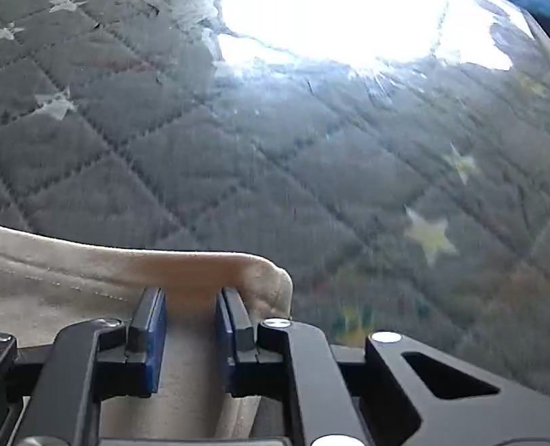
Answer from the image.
From the camera, how far is the spot at (358,49)? Give it in inches.
11.9 in
Estimate, in the real 3D scene, the distance from the spot at (346,232) to the spot at (101,77). Give it in inches.
6.3 in
How far is the spot at (533,294) from the spot at (424,328)? Give it in inches.
2.3 in
Depth estimate for the spot at (101,77), please. Give it in inches.
10.2 in
